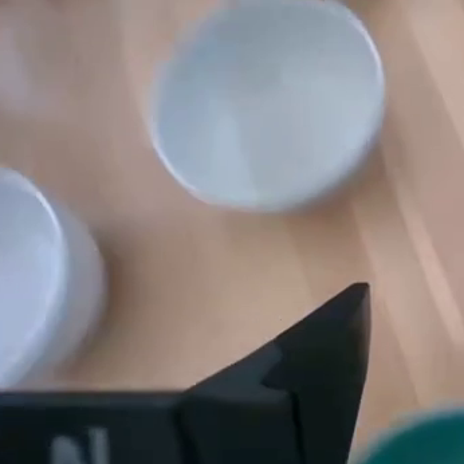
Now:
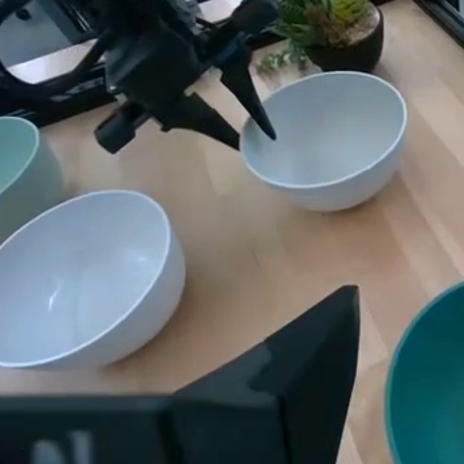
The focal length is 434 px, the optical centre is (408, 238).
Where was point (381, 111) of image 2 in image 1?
[354, 68]
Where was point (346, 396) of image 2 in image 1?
on the gripper
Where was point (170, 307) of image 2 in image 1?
[82, 340]
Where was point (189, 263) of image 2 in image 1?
[112, 251]
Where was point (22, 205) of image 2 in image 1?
out of view
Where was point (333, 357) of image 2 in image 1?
on the gripper
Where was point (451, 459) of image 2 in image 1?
out of view
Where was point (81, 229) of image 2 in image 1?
out of view
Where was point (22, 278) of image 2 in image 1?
out of view
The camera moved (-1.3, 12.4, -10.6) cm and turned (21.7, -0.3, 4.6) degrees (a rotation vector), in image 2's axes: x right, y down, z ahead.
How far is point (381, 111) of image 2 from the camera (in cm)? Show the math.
In image 1: (354, 68)
Lens distortion: small
Corrected for the turn = (354, 68) rotated by (-21.7, 0.3, -4.6) degrees = (354, 245)
Shift in y = 245 − 111 = 134 px
Pixels from centre = 245 − 238 = 7 px
Depth = (focal length × move down − pixels from centre × move ahead) / shift = (434 × 12.4 − 7 × (-10.6)) / 134 = (5381.6 − (-74.2)) / 134 = 5455.8 / 134 = 40.7 cm
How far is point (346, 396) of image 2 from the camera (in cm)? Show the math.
In image 1: it moves with the camera, so can't triangulate
Depth by eye ≈ 8.8 cm
